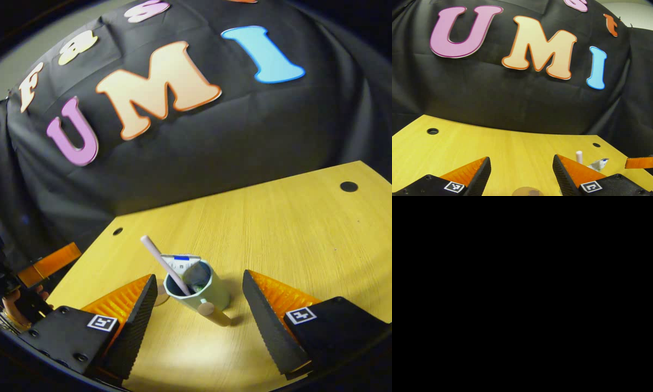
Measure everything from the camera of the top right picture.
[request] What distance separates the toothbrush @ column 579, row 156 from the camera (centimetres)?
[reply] It's 19.6 cm away.
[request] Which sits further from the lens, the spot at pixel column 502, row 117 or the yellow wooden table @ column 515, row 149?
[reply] The spot at pixel column 502, row 117 is deeper.
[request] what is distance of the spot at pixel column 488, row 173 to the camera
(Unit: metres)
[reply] Around 0.112 m.
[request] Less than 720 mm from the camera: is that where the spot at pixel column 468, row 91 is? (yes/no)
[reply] yes
